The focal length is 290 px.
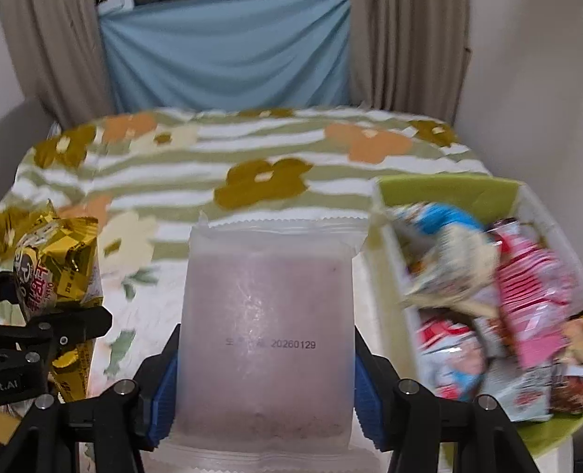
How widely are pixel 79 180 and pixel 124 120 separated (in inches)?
13.55

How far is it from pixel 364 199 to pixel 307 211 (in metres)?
0.160

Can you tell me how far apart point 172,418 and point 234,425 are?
2.0 cm

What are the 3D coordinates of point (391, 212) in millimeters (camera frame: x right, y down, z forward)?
(89, -22, 244)

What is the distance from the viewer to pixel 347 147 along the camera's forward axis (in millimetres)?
865

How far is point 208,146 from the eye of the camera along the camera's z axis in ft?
2.973

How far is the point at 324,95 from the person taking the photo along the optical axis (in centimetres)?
137.4

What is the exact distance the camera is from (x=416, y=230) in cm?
23.0

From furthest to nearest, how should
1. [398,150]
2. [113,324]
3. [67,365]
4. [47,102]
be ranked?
[47,102]
[398,150]
[113,324]
[67,365]

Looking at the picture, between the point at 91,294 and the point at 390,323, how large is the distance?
0.772 feet

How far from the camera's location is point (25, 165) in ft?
2.358

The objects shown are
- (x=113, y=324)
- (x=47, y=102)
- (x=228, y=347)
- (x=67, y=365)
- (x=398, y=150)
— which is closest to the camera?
(x=228, y=347)

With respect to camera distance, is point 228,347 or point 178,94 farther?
point 178,94

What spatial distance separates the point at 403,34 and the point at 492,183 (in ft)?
3.616

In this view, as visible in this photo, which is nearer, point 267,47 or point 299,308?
point 299,308

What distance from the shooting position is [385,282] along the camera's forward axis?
25.9 cm

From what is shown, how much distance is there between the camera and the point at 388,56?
3.428ft

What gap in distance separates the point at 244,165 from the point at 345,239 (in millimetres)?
766

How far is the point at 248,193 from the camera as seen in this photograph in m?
0.743

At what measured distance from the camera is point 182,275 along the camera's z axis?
37.3 centimetres

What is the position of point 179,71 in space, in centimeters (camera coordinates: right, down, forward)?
(-53.6, -84.4, 119.0)

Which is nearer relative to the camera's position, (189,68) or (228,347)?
(228,347)

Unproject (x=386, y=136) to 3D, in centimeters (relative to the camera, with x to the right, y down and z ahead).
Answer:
(32.2, -33.7, 89.0)
